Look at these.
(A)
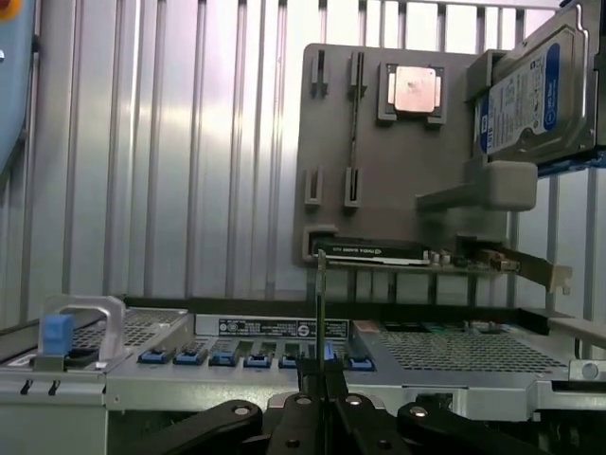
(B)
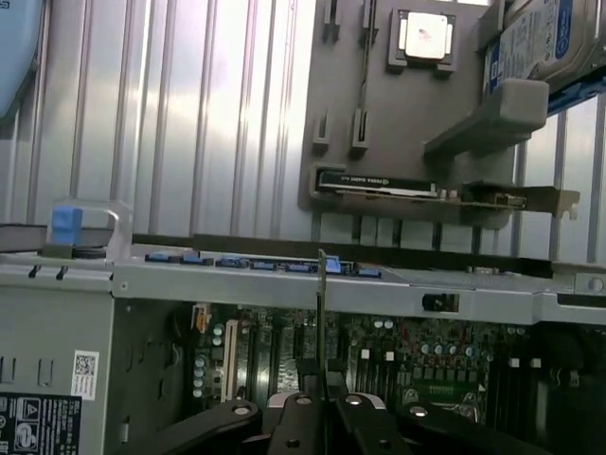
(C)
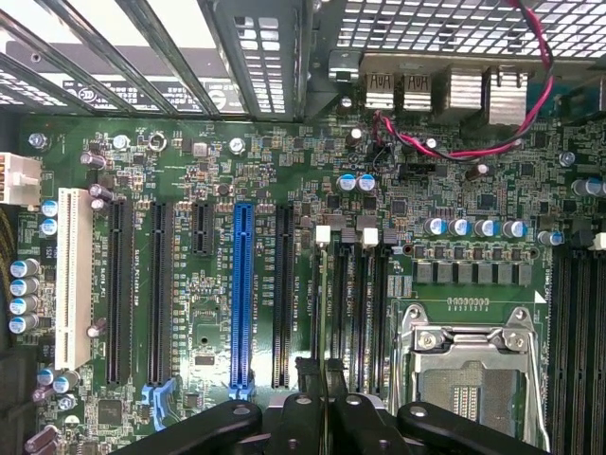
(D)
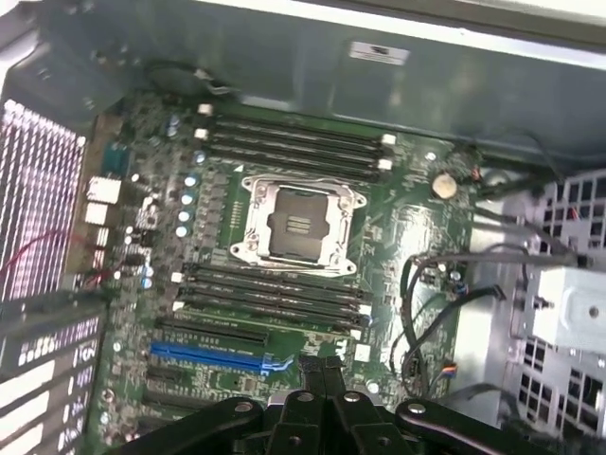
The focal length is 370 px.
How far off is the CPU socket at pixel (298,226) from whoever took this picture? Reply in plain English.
The CPU socket at pixel (298,226) has a depth from the camera of 12.0 inches.
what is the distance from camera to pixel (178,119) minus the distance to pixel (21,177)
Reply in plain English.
The front-to-back separation from pixel (21,177) back to pixel (178,119) is 3.6 inches.
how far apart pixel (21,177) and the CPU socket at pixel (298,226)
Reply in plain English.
The CPU socket at pixel (298,226) lies at a distance from pixel (21,177) of about 7.3 inches.
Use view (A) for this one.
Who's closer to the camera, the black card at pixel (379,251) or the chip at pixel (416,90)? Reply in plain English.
Out of the black card at pixel (379,251) and the chip at pixel (416,90), closest to the camera is the black card.
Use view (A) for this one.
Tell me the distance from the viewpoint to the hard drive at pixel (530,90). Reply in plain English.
Looking through the camera, the hard drive at pixel (530,90) is about 10.7 inches away.
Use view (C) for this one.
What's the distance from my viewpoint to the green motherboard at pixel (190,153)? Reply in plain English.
The green motherboard at pixel (190,153) lies at roughly 7.4 inches from the camera.
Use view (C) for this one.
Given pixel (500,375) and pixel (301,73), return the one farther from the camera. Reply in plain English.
Given pixel (500,375) and pixel (301,73), the farther one from the lens is pixel (500,375).
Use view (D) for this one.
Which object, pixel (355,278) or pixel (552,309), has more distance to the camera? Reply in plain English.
Of the pair pixel (355,278) and pixel (552,309), the one farther out is pixel (355,278).
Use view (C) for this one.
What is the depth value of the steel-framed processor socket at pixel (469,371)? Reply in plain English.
Seen from the camera, the steel-framed processor socket at pixel (469,371) lies at a depth of 7.5 inches.
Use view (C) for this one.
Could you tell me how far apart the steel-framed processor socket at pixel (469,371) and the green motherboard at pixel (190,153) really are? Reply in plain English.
Between the steel-framed processor socket at pixel (469,371) and the green motherboard at pixel (190,153), the distance is 7.1 inches.
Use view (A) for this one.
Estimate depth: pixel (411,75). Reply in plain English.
Measured from the camera, pixel (411,75) is 13.7 inches away.
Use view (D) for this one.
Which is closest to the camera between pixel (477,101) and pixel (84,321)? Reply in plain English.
Looking at pixel (477,101) and pixel (84,321), what sits nearer the lens is pixel (477,101).
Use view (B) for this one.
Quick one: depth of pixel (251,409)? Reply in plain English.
Measured from the camera, pixel (251,409) is 4.0 inches away.
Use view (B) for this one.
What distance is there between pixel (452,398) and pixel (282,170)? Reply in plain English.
The vector from pixel (452,398) to pixel (282,170) has a length of 10.6 inches.
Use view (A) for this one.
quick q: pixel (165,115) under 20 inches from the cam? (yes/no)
Yes
